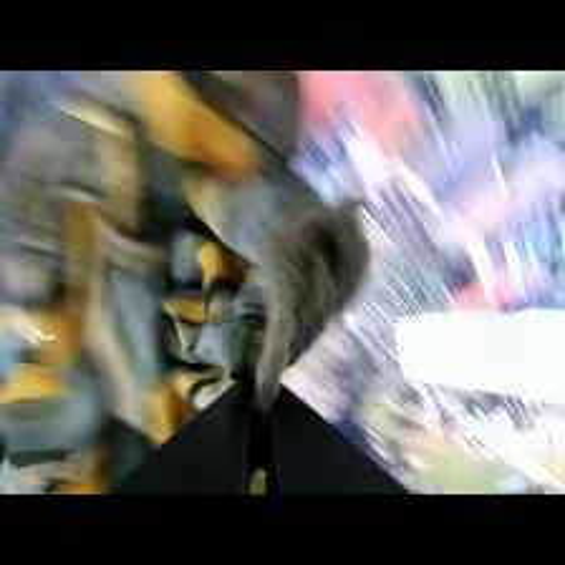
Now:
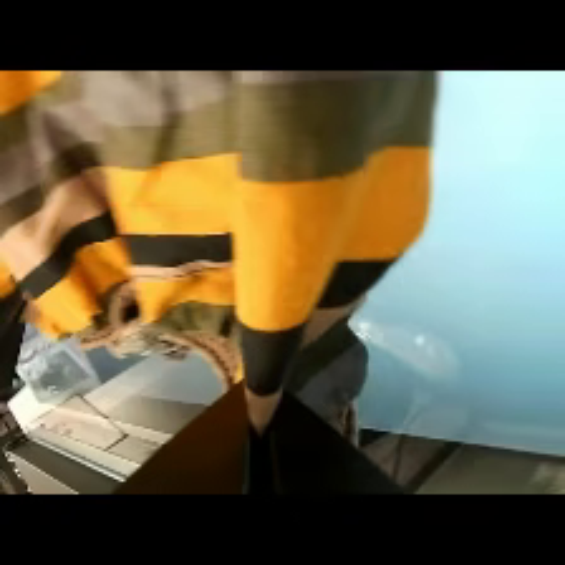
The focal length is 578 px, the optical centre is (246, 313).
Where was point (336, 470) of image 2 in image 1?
on the gripper
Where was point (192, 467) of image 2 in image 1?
on the gripper
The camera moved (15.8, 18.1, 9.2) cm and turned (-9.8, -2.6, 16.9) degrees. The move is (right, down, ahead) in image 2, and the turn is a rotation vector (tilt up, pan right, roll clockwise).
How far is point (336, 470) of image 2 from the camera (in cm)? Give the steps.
In image 1: it moves with the camera, so can't triangulate
Depth ~ 10.5 cm
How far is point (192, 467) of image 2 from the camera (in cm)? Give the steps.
In image 1: it moves with the camera, so can't triangulate
Depth ~ 10.6 cm
